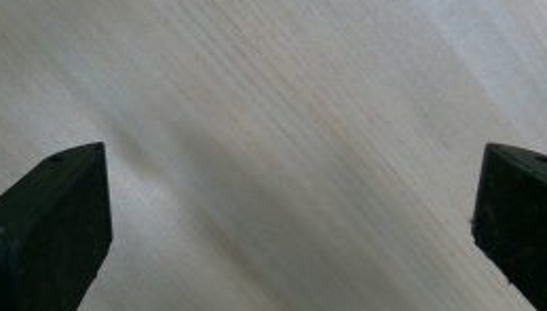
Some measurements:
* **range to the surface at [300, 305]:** 15.0 centimetres
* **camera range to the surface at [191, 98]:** 13.3 centimetres
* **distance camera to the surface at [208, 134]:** 13.5 centimetres
